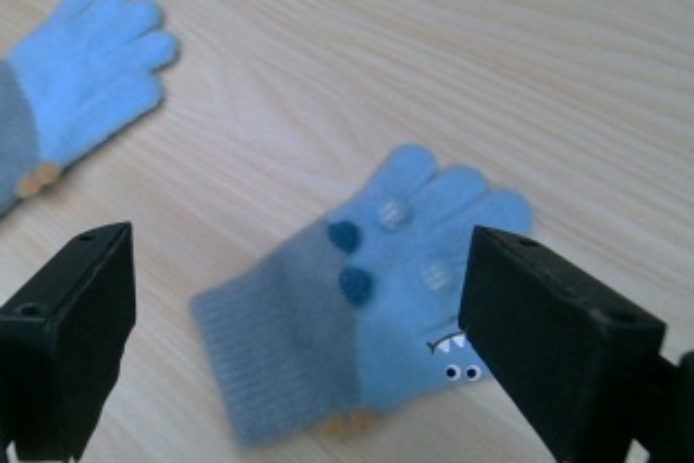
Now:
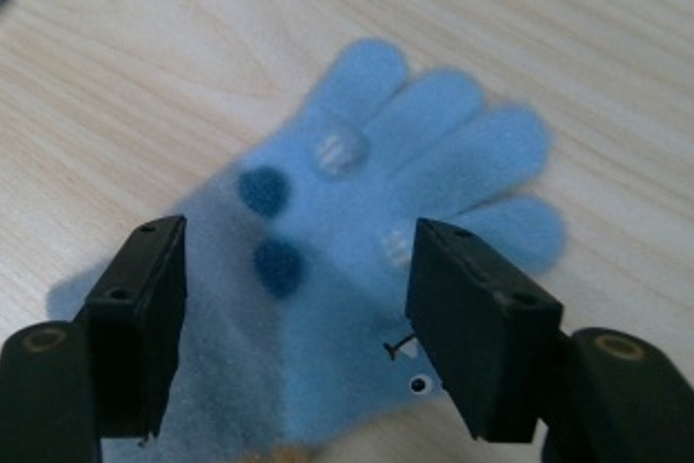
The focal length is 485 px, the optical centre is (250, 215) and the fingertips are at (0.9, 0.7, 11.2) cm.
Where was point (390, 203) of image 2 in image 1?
[428, 248]
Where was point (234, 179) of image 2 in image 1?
[324, 227]
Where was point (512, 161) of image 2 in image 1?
[509, 225]
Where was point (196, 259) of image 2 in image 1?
[296, 280]
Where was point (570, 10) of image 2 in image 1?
[541, 133]
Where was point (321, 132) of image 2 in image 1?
[382, 200]
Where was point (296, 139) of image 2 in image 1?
[365, 204]
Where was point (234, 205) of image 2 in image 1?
[324, 245]
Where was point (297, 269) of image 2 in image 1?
[368, 288]
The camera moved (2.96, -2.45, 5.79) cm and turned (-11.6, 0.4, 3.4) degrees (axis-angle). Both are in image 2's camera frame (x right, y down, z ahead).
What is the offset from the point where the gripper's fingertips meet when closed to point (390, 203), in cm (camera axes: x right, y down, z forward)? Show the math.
Same point in image 1: (428, 248)
Lens distortion: small
Corrected for the turn = (428, 248) rotated by (11.6, -0.4, -3.4) degrees = (424, 139)
Shift in y = 139 - 203 = -64 px
Pixels from centre = 139 - 215 = -76 px
Depth = (focal length · move down - pixels from centre · move ahead) / shift = (485 · (-2.45) - (-76) · 5.79) / (-64) = (-1188.25 - (-440.04)) / (-64) = -748.21 / (-64) = 11.7 cm
Right of the camera = (x - centre x) · depth / focal length = (390 - 250) · 11.7 / 485 = 3.4 cm
Down from the camera = (y - centre y) · depth / focal length = (203 - 215) · 11.7 / 485 = -0.3 cm
Offset = (right, down, depth) - fingertips = (3.4, -0.3, 11.7) - (0.9, 0.7, 11.2) = (2.5, -1.0, 0.5) cm
Between the fingers? maybe
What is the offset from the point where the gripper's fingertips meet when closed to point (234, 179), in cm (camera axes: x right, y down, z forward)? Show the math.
Same point in image 1: (324, 227)
Lens distortion: small
Corrected for the turn = (324, 227) rotated by (11.6, -0.4, -3.4) degrees = (319, 124)
Shift in x = 319 - 234 = 85 px
Pixels from centre = 319 - 250 = 69 px
Depth = (focal length · move right - pixels from centre · move ahead) / shift = (485 · 2.96 - 69 · 5.79) / 85 = (1435.6 - 399.51) / 85 = 1036.09 / 85 = 12.2 cm
Right of the camera = (x - centre x) · depth / focal length = (234 - 250) · 12.2 / 485 = -0.4 cm
Down from the camera = (y - centre y) · depth / focal length = (179 - 215) · 12.2 / 485 = -0.9 cm
Offset = (right, down, depth) - fingertips = (-0.4, -0.9, 12.2) - (0.9, 0.7, 11.2) = (-1.3, -1.6, 1.0) cm
Between the fingers? maybe
